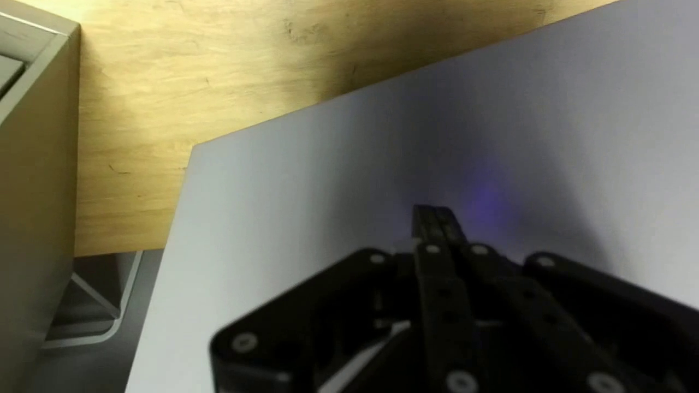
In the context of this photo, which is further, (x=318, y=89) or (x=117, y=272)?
(x=117, y=272)

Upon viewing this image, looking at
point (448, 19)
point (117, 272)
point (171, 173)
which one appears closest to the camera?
point (448, 19)

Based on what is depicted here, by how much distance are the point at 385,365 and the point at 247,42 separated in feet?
1.835

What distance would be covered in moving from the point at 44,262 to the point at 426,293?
0.748 meters

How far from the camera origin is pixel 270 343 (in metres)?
0.086

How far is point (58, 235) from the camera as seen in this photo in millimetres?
671

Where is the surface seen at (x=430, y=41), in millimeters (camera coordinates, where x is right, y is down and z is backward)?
(115, -230, -587)

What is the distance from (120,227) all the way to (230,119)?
36.2 cm

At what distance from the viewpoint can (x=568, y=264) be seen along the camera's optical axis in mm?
117

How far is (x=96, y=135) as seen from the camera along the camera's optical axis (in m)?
0.642

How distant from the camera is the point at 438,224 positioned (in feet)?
0.487

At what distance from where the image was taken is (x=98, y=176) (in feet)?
2.309

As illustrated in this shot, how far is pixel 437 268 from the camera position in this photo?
0.379 ft

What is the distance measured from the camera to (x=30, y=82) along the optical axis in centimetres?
42.2

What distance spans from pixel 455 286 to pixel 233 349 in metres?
0.054

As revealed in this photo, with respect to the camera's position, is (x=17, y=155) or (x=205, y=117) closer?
(x=17, y=155)

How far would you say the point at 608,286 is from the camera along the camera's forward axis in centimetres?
10.7

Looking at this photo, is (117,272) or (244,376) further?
(117,272)

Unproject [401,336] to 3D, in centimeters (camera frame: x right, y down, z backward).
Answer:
(1.2, 3.2, -9.3)

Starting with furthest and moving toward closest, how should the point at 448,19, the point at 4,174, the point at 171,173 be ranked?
the point at 171,173, the point at 448,19, the point at 4,174

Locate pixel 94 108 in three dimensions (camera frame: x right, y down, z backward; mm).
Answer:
(-390, -135, -608)

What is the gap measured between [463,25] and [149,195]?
0.611 metres

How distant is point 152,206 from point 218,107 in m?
0.270
